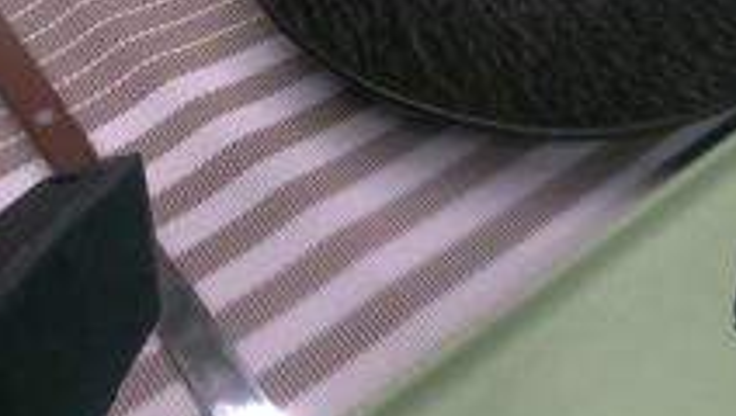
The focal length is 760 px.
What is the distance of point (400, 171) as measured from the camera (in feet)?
0.759

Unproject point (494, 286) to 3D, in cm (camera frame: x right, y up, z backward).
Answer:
(3.6, -2.2, -20.9)

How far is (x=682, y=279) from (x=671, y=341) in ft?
0.062

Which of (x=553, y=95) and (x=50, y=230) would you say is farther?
(x=553, y=95)

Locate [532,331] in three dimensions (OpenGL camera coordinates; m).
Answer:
(0.044, -0.033, -0.195)

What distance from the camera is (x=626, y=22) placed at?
24.4 centimetres

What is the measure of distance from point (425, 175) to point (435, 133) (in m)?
0.016

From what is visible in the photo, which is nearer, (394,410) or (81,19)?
(394,410)

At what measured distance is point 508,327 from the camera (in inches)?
7.65

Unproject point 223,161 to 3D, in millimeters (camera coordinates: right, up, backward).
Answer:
(-44, 14, -233)

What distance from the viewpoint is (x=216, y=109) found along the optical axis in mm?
244

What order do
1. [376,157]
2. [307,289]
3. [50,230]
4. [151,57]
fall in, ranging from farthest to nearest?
[151,57] > [376,157] > [307,289] > [50,230]

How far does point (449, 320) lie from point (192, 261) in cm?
7.5

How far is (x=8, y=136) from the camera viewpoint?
0.796ft

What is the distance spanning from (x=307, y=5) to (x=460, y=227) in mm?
85

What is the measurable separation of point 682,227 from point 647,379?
47mm

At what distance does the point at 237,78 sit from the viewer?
25.2 centimetres

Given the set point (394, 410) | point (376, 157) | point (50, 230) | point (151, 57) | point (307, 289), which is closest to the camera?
point (50, 230)

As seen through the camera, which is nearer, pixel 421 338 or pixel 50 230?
pixel 50 230

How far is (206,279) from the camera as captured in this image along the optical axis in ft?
0.701

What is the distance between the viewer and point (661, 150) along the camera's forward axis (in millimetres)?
237

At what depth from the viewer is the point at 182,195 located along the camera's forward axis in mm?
229

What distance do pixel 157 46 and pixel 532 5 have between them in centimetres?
12.5
